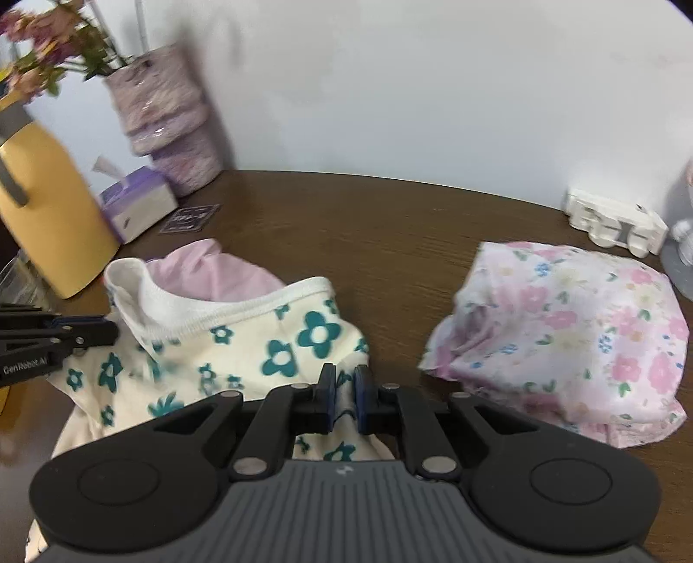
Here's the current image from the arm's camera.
Determine the distance from pixel x=479, y=361 to pixel x=71, y=280. Give it in inches. Round it.
Answer:
19
Pixel x=176, y=186 and pixel x=125, y=207: which one is nearer to the camera?
Answer:
pixel x=125, y=207
Could you tell me how far apart pixel x=392, y=156 and pixel x=125, y=207 really are? Give it in inches. Round it.
Answer:
14
Which one's nearer, pixel x=479, y=361 or pixel x=71, y=280?
Answer:
pixel x=479, y=361
Depth-wise, which is further back, pixel x=257, y=250 or pixel x=582, y=337?
Answer:
pixel x=257, y=250
Give me the range from the camera to pixel x=392, y=156. Give it in inches. Round it.
Answer:
13
Let me check the distance from pixel x=582, y=337 to pixel x=176, y=186. Give it in inches. Round it.
Answer:
20
